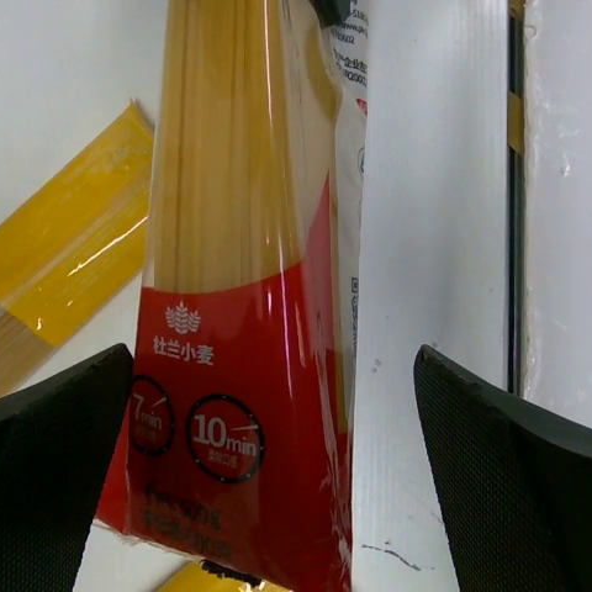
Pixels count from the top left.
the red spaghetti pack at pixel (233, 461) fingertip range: 1.7 in
